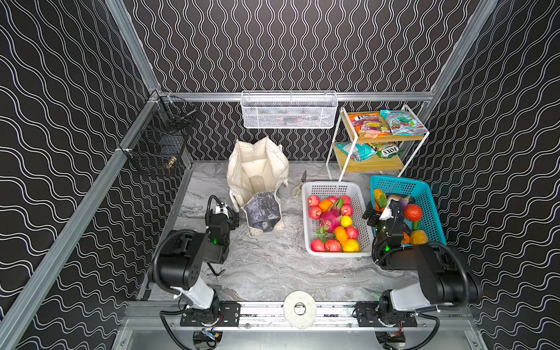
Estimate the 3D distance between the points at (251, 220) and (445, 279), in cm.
62.8
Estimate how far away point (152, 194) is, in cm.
92.5
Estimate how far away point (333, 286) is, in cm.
82.5
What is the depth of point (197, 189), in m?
1.121
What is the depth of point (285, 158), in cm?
93.0
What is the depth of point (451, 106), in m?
0.880
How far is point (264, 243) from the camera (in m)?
0.931
